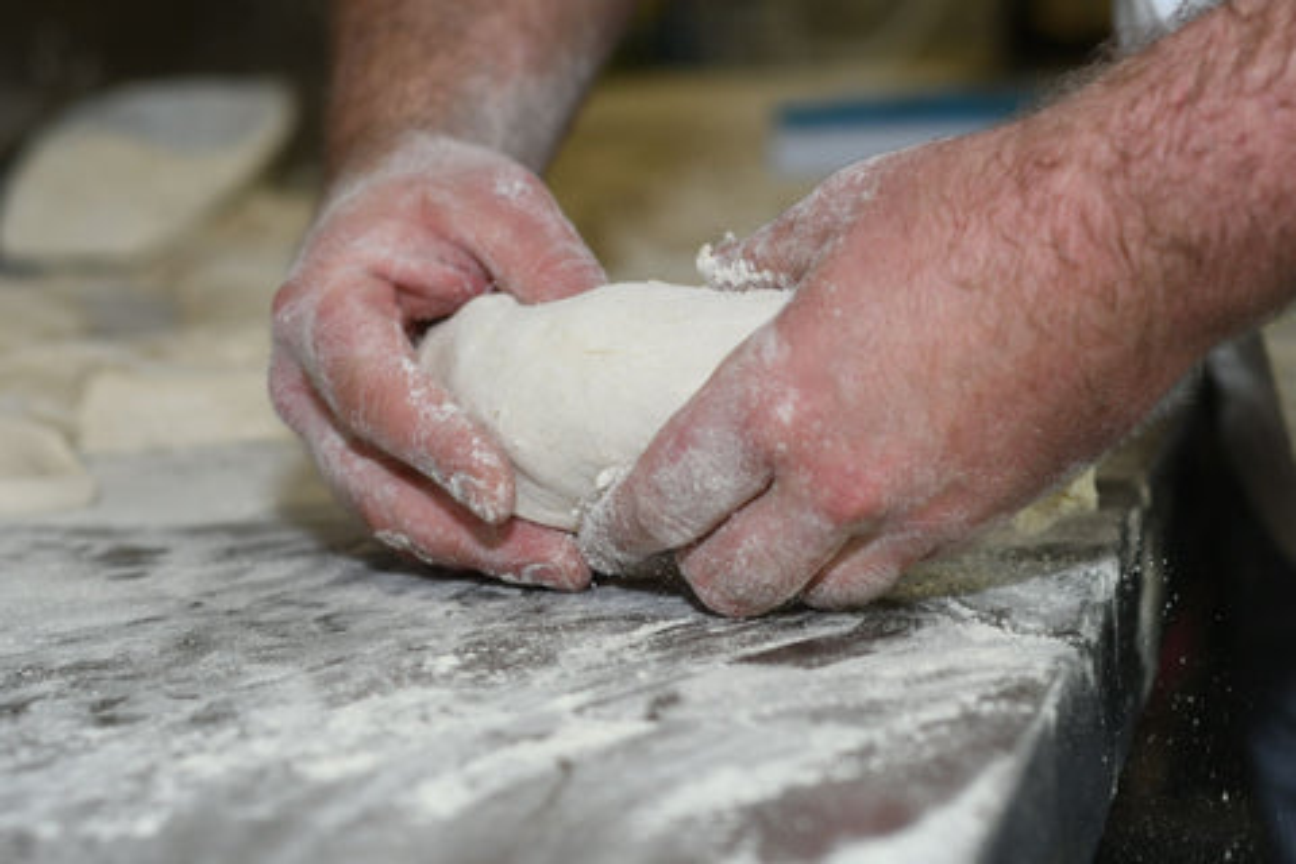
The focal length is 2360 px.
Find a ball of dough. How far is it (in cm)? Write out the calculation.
Pixel: (584, 376)
Endpoints: (473, 417), (789, 295)
Size in the image = √((789 − 473)² + (417 − 295)²) = 339 px
Physical size ≈ 9.5 cm
Distance = focal length × physical size ÷ size in the image = 2360 × 9.5 ÷ 339 = 66.1 cm
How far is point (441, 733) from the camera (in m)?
0.581
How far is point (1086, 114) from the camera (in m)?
0.596
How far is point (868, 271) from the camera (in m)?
0.593
